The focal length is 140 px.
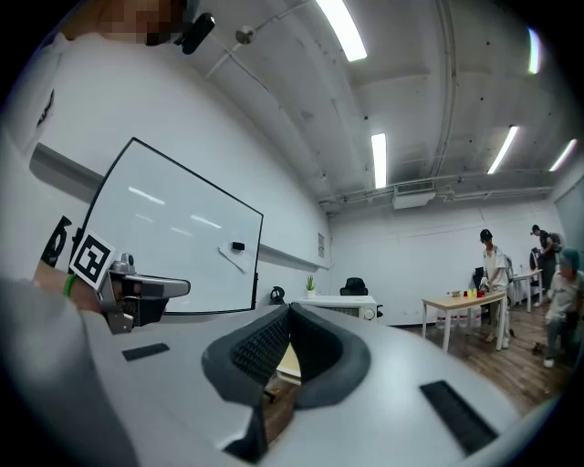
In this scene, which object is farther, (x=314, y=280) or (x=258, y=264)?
(x=314, y=280)

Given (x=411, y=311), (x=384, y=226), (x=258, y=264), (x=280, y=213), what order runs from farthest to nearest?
1. (x=384, y=226)
2. (x=411, y=311)
3. (x=280, y=213)
4. (x=258, y=264)

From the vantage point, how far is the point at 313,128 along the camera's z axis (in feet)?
6.043

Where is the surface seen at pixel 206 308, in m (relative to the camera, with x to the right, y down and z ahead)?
(-0.552, 0.471, 0.755)

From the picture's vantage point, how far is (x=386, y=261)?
9.425ft

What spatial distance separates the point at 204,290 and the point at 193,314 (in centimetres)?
16.5

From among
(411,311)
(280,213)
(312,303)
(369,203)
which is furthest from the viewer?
(369,203)

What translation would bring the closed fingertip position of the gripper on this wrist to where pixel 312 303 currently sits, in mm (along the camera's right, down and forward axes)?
(113, 287, 551)

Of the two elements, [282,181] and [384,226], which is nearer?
[282,181]

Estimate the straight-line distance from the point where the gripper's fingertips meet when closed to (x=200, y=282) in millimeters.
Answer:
893

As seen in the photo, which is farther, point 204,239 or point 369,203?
point 369,203

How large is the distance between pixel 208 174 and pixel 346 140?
2.204 m

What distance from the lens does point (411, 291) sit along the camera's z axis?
236.9 centimetres

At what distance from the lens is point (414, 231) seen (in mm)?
2648

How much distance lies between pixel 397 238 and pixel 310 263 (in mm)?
2248

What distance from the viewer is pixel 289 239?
2004 mm

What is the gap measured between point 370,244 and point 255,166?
123.05 inches

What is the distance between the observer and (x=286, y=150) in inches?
81.80

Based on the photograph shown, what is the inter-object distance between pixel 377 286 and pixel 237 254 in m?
3.191

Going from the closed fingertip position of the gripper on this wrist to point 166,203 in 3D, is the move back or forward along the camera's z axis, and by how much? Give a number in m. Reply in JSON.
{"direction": "forward", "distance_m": 0.512}

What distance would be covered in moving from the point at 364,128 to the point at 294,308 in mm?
2644

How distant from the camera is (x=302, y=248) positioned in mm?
2315

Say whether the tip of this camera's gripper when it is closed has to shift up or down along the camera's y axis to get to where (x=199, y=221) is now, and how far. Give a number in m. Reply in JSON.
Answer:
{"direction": "up", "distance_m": 0.152}

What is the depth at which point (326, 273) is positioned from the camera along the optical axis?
3367 mm

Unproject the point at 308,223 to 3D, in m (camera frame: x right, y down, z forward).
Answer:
(0.337, -0.244, 2.671)

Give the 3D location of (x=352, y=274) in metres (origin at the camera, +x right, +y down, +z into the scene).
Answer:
(1.532, 0.947, 3.235)

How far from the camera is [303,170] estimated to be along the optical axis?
2475mm
